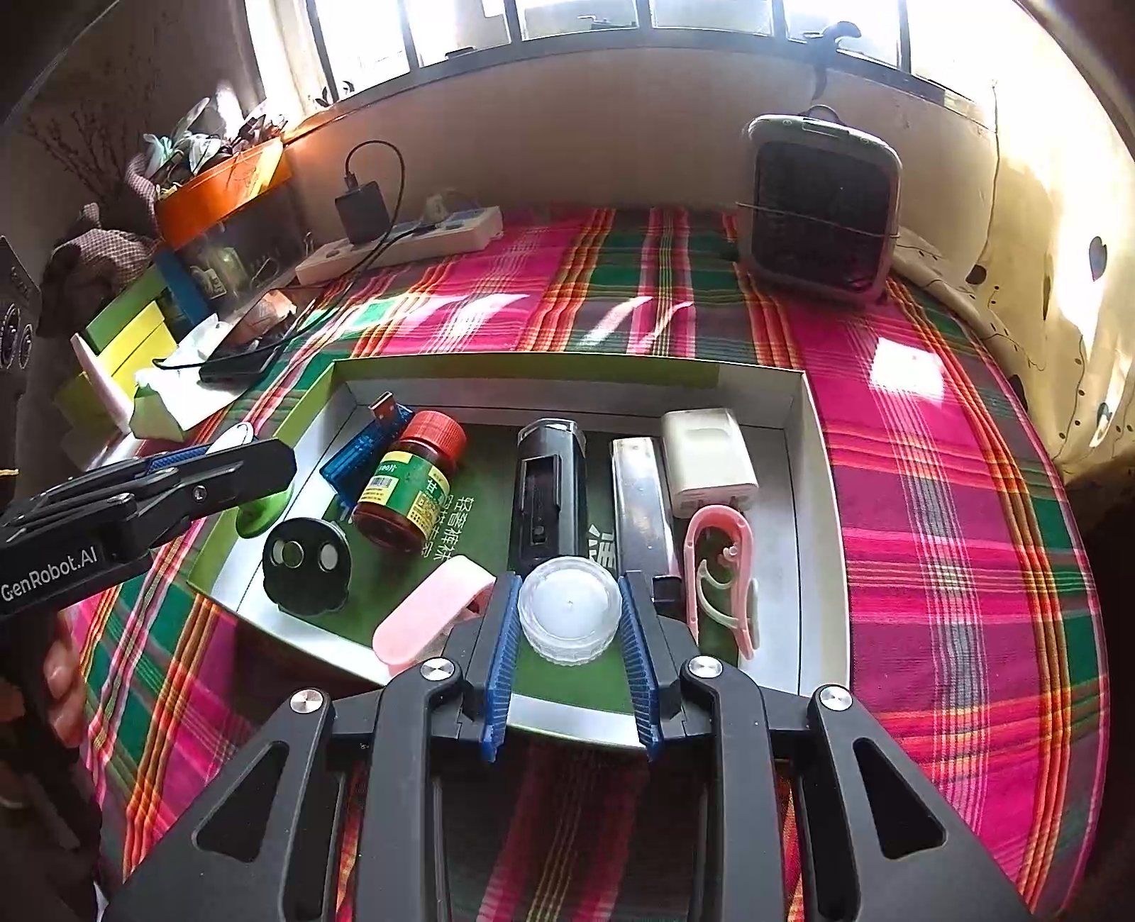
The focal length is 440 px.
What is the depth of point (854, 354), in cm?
22.1
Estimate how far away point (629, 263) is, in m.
0.320
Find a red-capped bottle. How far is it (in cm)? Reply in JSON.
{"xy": [416, 483], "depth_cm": 16.0}
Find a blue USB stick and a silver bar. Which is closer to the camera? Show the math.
Blue USB stick: pixel (362, 442), depth ≈ 18.6 cm
Silver bar: pixel (638, 496), depth ≈ 16.3 cm
Depths: 16.3 < 18.6
Closer to the camera: silver bar
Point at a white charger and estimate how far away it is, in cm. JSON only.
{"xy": [705, 454], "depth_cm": 15.8}
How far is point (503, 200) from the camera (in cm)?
44.6
